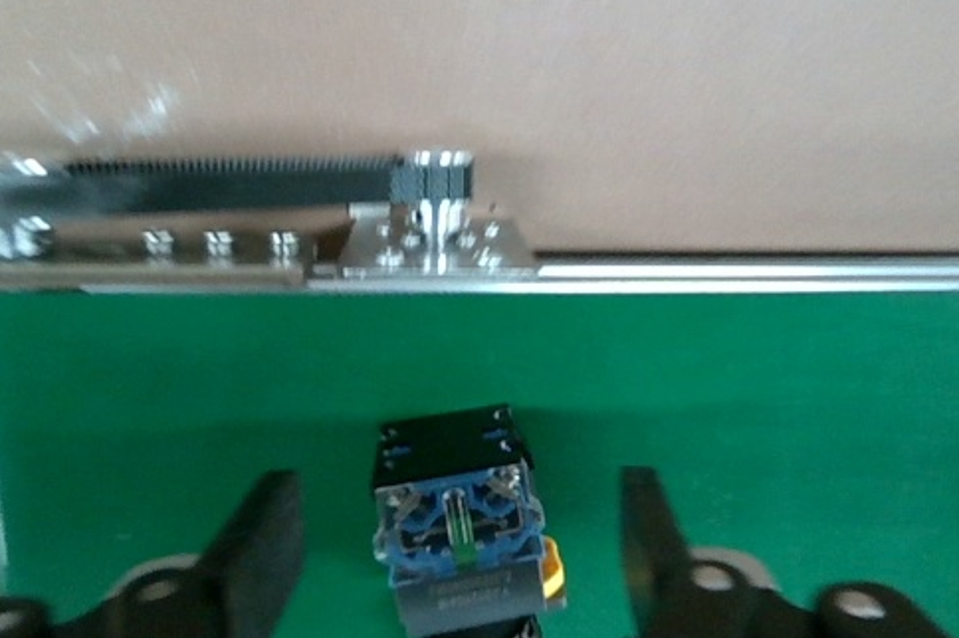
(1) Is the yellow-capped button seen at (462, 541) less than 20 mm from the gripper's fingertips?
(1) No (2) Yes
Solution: (2) Yes
